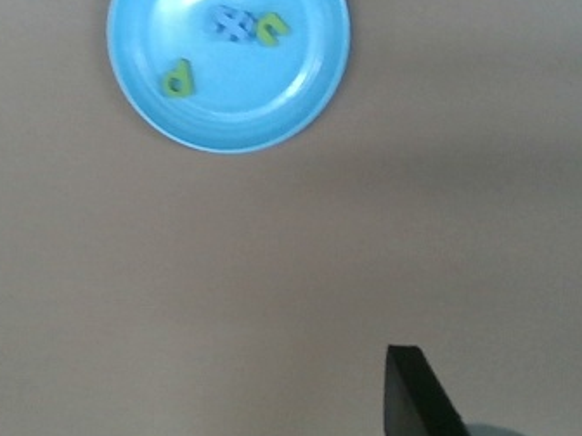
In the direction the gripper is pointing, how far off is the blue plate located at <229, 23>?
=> approximately 16.6 in
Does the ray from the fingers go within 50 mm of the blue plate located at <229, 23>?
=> no
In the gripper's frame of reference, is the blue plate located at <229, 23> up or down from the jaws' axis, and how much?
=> up by 4.6 in
